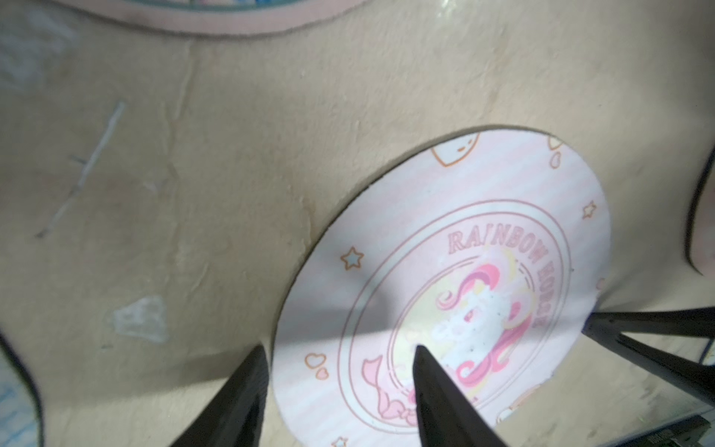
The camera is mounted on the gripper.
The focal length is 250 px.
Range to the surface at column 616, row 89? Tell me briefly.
Close to 3.5 inches.

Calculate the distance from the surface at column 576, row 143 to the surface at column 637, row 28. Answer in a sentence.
That's roughly 1.4 inches.

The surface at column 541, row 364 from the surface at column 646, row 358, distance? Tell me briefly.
About 2.2 inches, straight-line.

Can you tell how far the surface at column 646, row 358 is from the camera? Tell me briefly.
5.5 inches, roughly.

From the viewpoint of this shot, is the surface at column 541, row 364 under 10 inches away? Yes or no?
Yes

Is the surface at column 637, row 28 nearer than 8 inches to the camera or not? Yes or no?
Yes

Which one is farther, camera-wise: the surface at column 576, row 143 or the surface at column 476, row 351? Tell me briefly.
Looks like the surface at column 476, row 351.

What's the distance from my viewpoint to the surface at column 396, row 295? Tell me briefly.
Somewhere near 3.7 inches.

